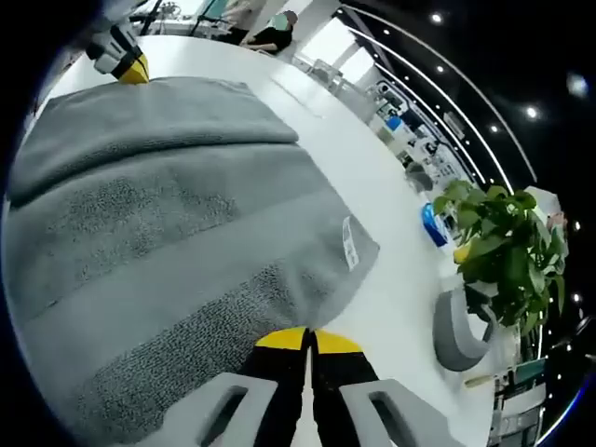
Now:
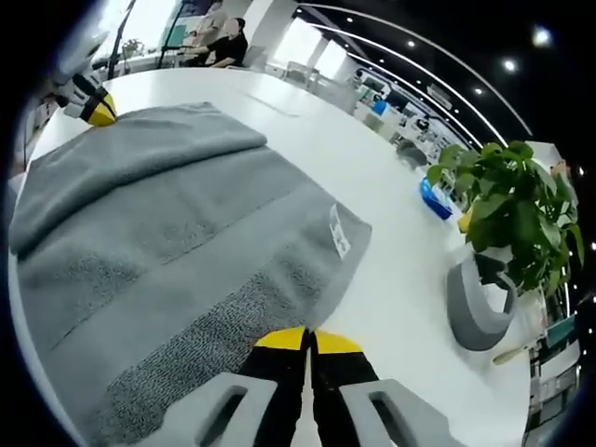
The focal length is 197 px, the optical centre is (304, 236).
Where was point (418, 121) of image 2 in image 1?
[427, 144]
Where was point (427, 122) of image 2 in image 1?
[436, 147]
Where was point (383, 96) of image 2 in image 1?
[398, 112]
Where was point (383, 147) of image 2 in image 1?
[393, 165]
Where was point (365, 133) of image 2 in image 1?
[379, 147]
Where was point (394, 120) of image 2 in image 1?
[404, 138]
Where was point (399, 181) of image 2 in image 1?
[405, 202]
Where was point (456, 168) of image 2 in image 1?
[461, 202]
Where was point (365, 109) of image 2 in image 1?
[380, 122]
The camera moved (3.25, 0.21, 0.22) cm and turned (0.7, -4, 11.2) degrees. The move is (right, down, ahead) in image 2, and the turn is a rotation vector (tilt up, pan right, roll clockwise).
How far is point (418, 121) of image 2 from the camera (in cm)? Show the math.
Same point in image 1: (427, 144)
Lens distortion: too large to triangulate
Estimated depth ≈ 401.5 cm
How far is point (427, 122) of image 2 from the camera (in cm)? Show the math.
Same point in image 1: (436, 147)
Lens distortion: too large to triangulate
Estimated depth ≈ 392.7 cm
